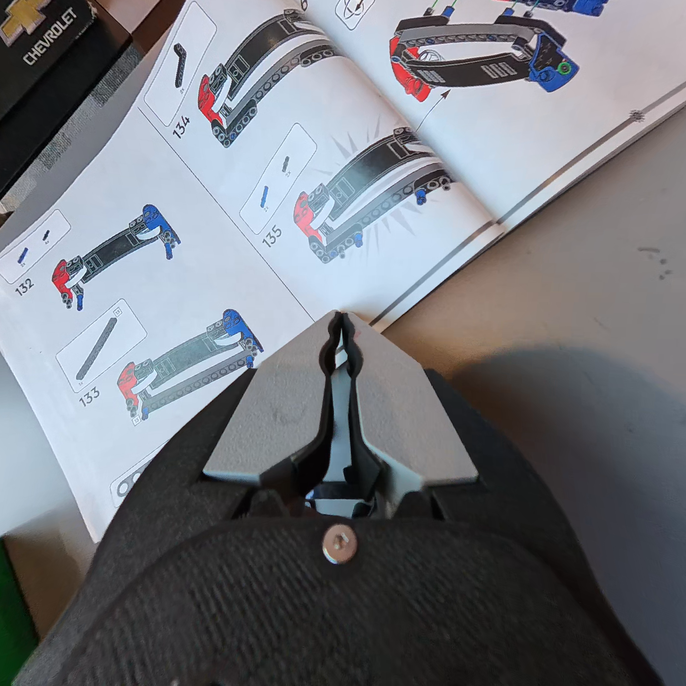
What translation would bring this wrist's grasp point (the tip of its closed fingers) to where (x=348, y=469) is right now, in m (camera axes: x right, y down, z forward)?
(0.003, 0.080, -0.004)

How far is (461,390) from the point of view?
0.475ft

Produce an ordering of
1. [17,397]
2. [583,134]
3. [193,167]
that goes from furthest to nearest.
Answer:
[17,397], [193,167], [583,134]

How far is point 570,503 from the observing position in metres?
0.133

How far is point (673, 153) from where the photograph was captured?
13.4 cm

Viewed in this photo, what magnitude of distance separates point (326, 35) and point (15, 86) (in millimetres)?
224

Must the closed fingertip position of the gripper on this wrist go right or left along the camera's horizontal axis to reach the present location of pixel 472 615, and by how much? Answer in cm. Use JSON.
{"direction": "right", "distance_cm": 1.9}

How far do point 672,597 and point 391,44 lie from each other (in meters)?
0.276

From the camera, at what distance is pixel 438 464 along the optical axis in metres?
0.067

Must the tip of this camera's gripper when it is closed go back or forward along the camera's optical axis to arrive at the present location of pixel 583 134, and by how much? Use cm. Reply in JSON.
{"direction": "back", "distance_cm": 3.4}

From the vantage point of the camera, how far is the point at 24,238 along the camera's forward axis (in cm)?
19.0

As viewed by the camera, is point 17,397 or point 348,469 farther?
point 17,397

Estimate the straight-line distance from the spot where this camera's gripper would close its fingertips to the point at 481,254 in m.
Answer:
0.075

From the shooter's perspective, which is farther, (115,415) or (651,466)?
(115,415)

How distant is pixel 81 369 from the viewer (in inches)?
6.92

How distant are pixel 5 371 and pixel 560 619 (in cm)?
29.9

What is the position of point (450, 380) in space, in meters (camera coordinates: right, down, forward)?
(0.055, 0.019, 0.146)

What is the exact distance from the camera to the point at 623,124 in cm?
11.9

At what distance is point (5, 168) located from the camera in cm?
20.4

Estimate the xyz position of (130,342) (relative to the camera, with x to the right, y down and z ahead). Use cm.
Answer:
(-12.3, 0.0, 16.7)

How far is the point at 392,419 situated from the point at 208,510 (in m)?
0.047

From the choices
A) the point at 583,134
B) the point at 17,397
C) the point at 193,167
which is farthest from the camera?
the point at 17,397

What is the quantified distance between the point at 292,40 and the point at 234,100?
37mm

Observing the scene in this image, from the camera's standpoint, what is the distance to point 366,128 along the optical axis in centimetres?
12.8

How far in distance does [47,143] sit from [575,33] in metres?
0.319

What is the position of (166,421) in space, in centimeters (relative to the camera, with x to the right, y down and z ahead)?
(-9.5, 4.2, 15.5)

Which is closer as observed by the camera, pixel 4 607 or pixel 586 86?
pixel 586 86
